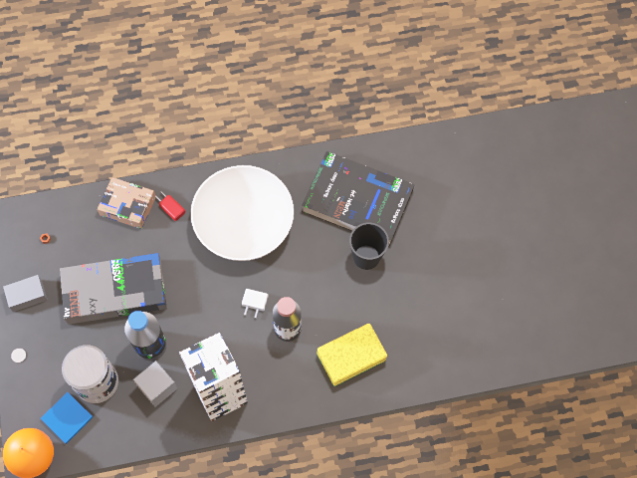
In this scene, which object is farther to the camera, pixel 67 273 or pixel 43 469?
pixel 67 273

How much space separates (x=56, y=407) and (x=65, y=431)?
45 mm

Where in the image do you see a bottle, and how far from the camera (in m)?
[287, 320], 1.672 m

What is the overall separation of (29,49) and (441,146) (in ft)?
5.303

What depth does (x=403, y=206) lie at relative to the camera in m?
1.833

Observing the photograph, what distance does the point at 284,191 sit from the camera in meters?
1.823

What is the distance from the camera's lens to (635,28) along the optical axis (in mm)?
3083

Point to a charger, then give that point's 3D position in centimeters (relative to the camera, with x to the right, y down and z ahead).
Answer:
(171, 207), at (-26.7, -5.7, 184.1)

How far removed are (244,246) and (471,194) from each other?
1.412ft

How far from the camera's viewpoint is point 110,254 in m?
1.824

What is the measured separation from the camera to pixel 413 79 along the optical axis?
9.870ft

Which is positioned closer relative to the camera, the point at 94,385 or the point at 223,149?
the point at 94,385

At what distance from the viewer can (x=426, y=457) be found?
8.528ft

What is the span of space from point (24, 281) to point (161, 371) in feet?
0.997

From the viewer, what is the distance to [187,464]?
2586 mm

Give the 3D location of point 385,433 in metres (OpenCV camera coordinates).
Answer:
(0.174, 0.504, 2.621)

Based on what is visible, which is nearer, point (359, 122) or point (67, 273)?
point (67, 273)

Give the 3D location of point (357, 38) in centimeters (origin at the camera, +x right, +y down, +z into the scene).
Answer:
(11.9, -60.6, 305.8)

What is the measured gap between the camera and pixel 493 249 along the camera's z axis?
1.836m
